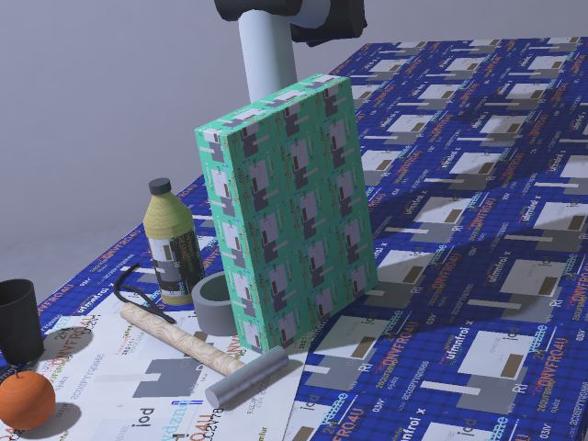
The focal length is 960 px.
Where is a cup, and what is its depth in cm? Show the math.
Position in the image: (19, 322)
Edges: (22, 278), (22, 363)
Size in pixels = 363 - 278 = 85 px
Real size ≈ 11.4 cm
Distance from the camera = focal length · real size / size in pixels = 960 · 11.4 / 85 = 128.8 cm
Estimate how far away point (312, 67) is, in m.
3.812
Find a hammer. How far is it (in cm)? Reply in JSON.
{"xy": [210, 356], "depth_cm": 119.3}
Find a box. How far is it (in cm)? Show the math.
Position in the image: (289, 209)
Edges: (270, 95), (319, 325)
Size in pixels = √((319 - 270)² + (325 - 95)²) = 235 px
Real size ≈ 30.8 cm
Distance from the camera = focal length · real size / size in pixels = 960 · 30.8 / 235 = 125.8 cm
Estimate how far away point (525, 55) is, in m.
2.186
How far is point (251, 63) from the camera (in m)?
1.364
